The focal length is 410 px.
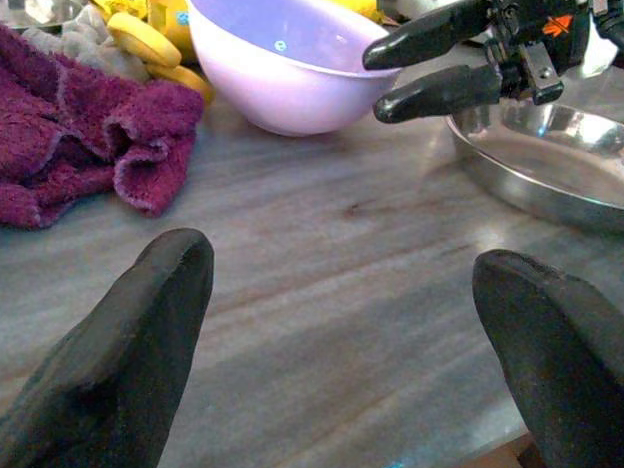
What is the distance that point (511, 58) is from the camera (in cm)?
19.9

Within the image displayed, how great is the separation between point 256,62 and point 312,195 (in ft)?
0.242

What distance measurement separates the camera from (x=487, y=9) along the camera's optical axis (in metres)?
0.220

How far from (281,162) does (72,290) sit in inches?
5.15

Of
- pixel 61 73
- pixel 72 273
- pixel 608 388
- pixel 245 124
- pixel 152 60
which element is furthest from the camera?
pixel 245 124

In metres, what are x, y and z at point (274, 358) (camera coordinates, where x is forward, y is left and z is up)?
(0.140, 0.013, -0.043)

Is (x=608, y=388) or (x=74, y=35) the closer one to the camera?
(x=608, y=388)

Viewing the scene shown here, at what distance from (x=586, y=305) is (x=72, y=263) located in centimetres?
16.9

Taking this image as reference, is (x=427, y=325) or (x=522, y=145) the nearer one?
(x=427, y=325)

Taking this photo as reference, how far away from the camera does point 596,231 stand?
219 mm

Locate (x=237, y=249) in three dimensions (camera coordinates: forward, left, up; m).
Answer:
(0.179, 0.033, -0.007)

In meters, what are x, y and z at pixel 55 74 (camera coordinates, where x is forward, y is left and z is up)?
(0.201, 0.128, 0.079)

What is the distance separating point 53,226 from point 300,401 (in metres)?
0.131

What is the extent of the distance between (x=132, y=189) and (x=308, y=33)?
193mm

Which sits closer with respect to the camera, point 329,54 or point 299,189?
point 299,189

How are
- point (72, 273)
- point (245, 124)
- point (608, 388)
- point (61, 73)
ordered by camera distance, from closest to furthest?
point (608, 388)
point (72, 273)
point (61, 73)
point (245, 124)

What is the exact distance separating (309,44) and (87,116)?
17.0cm

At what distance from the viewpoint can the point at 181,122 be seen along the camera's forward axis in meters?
0.216

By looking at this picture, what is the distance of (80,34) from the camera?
0.884 ft

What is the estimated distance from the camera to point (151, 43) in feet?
0.750

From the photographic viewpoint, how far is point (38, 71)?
19.9 cm

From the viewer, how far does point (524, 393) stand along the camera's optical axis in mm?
79

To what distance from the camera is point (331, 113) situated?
23.1 centimetres
